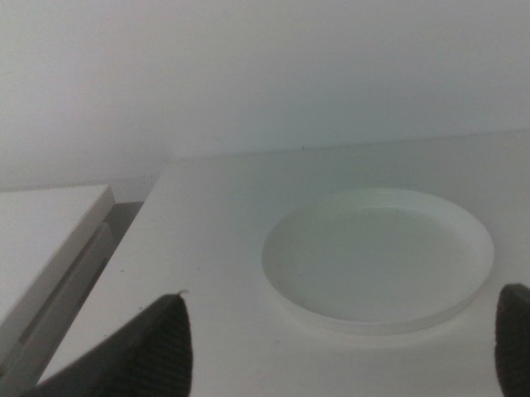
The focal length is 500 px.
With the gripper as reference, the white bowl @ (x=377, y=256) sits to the right.
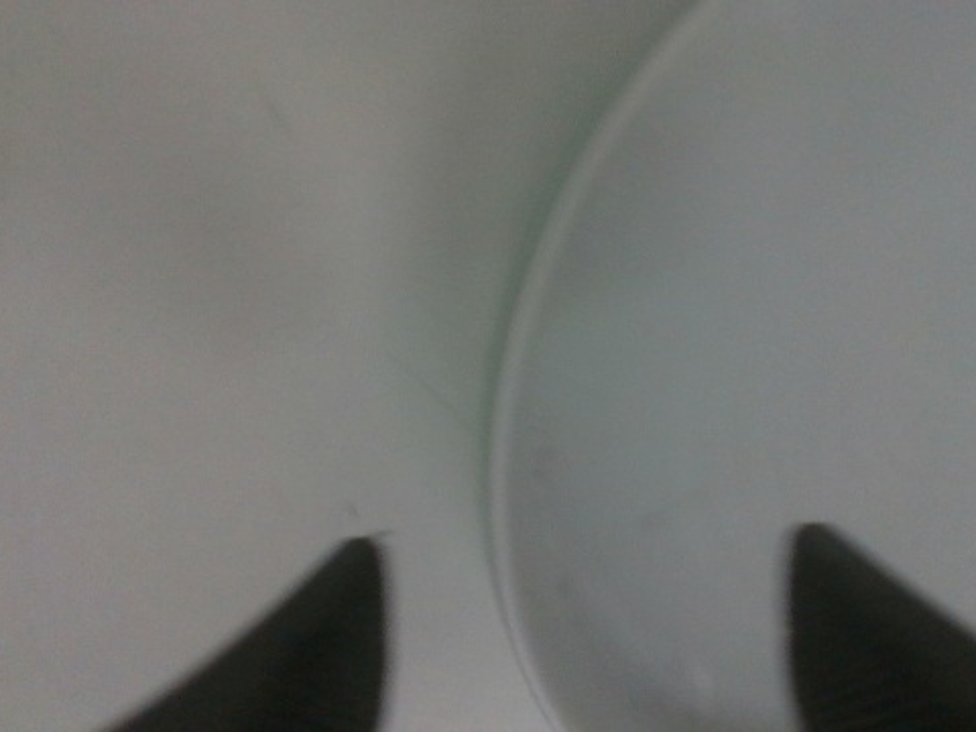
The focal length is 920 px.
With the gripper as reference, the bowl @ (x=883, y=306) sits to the right.
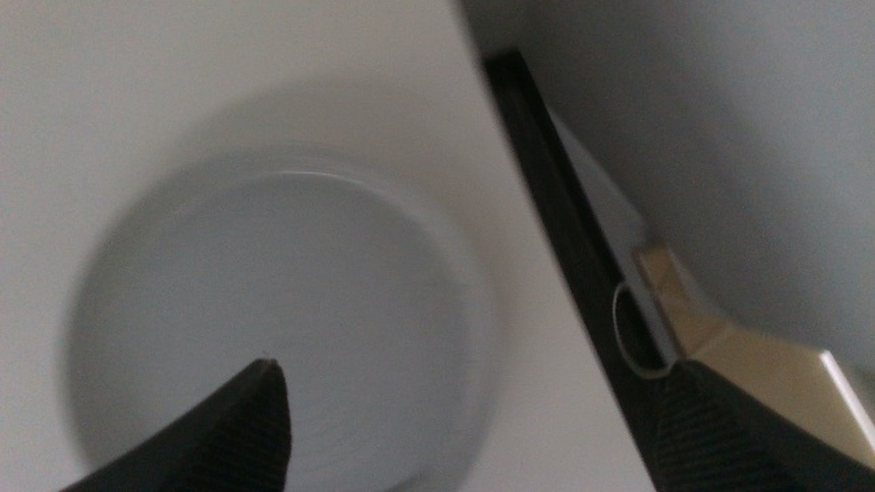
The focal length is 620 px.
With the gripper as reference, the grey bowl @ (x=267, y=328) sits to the left.
